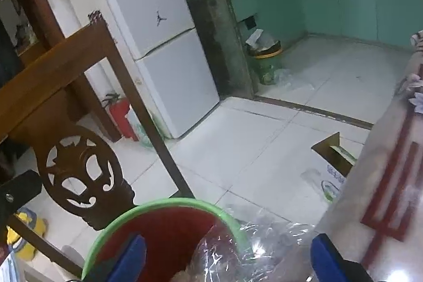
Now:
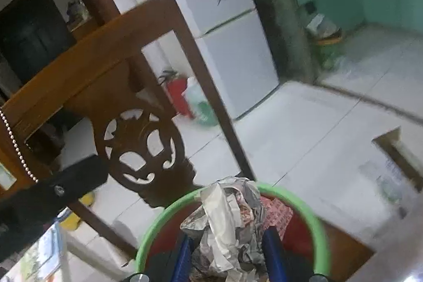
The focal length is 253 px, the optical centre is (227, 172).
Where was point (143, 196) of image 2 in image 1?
[86, 219]
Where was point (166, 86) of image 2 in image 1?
[110, 109]
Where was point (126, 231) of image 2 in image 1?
[77, 256]
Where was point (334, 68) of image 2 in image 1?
[273, 81]
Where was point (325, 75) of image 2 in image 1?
[265, 88]
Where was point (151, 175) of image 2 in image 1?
[93, 198]
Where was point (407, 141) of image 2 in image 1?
[347, 144]
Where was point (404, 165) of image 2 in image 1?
[345, 168]
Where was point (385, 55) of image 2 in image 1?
[325, 64]
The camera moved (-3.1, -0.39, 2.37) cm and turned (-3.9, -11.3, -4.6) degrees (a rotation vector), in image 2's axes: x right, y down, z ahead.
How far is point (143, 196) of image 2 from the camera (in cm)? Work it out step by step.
Match in image 1: (86, 219)
Lens distortion: too large to triangulate
Depth by eye ≈ 51.2 cm
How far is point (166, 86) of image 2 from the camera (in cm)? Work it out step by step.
Match in image 1: (110, 109)
Lens distortion: too large to triangulate
Depth by eye ≈ 178.1 cm
